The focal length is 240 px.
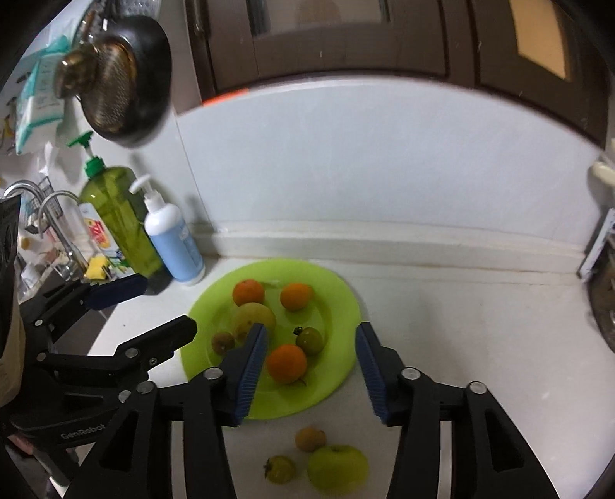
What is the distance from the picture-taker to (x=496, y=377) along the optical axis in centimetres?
17.4

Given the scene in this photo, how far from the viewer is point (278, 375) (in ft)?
0.648

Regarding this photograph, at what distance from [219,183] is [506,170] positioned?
15.59 inches

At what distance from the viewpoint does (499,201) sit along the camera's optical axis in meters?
0.243

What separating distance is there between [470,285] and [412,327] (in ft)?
0.401

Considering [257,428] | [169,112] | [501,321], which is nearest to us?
[257,428]

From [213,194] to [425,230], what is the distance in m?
0.313

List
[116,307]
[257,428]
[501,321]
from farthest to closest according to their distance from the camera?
1. [116,307]
2. [501,321]
3. [257,428]

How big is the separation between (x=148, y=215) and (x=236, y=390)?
1.007ft

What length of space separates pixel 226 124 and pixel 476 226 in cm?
36.5

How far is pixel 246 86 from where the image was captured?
281 mm

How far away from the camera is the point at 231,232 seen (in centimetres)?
37.5

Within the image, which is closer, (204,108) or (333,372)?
(333,372)

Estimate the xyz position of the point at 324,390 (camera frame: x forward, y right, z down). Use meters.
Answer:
(0.192, 0.015, 0.130)

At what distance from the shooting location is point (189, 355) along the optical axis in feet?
0.772

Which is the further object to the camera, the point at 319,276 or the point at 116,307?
the point at 116,307

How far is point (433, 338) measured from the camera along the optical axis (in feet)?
0.767

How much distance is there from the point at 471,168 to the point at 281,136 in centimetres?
23.6

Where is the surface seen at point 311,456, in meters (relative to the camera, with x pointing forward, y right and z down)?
(0.135, 0.003, 0.162)

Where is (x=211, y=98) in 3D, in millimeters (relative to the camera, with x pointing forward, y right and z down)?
(297, -150, -238)

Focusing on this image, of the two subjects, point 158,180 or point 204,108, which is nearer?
point 204,108

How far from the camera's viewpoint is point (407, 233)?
1.005ft

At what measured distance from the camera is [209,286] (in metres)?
0.316
